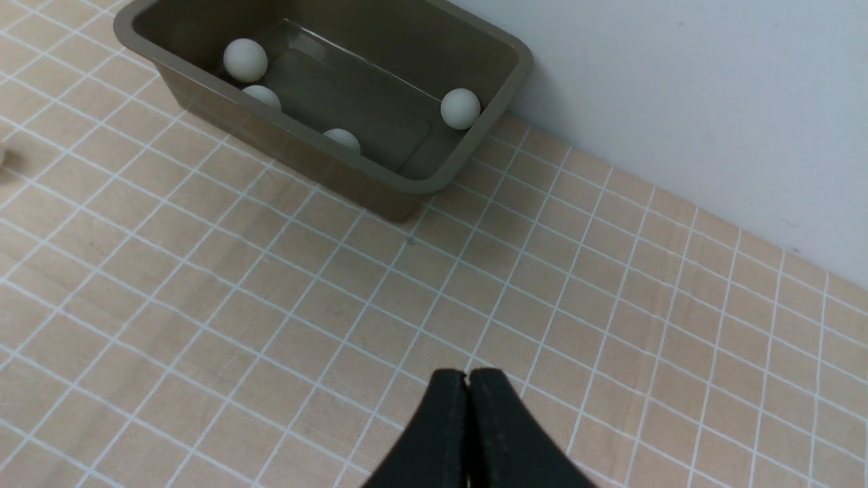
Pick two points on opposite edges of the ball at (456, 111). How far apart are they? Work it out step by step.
Real size ≈ 3.8 cm
Opposite edges: (446, 123), (474, 94)
Size in the image = √((474 − 446)² + (123 − 94)²) = 40 px
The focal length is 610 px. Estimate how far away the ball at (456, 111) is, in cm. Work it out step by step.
Distance = focal length × real size / size in the image = 610 × 3.8 / 40 = 58.0 cm
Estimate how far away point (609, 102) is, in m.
0.597
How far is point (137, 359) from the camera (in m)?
0.440
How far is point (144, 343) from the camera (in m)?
0.447
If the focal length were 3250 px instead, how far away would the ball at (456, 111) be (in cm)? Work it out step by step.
Distance = focal length × real size / size in the image = 3250 × 3.8 / 40 = 308.8 cm
